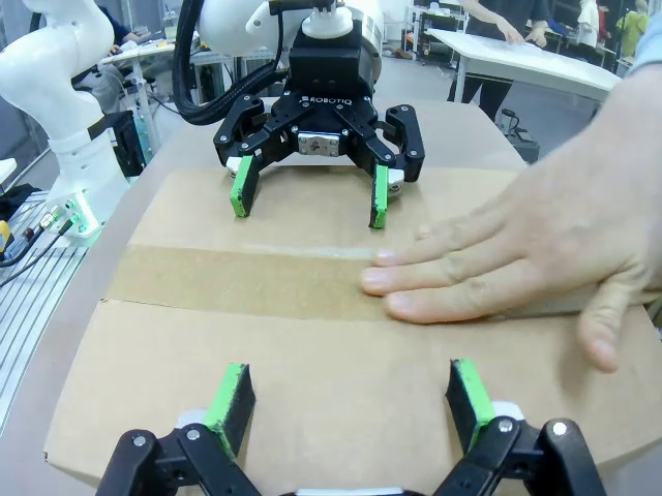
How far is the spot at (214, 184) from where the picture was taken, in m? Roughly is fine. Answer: 0.3
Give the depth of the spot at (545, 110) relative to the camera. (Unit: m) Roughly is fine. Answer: 3.2
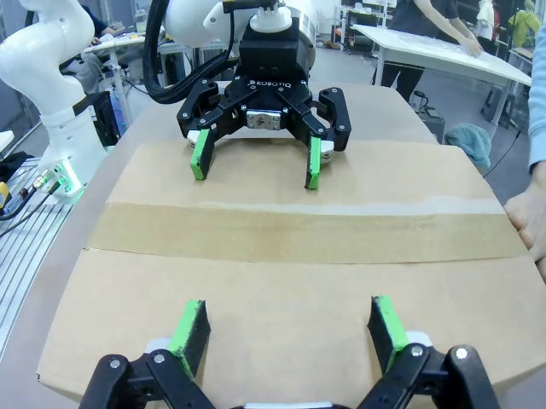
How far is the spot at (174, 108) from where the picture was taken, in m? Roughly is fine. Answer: 0.6
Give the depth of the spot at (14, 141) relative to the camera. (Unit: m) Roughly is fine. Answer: 2.1
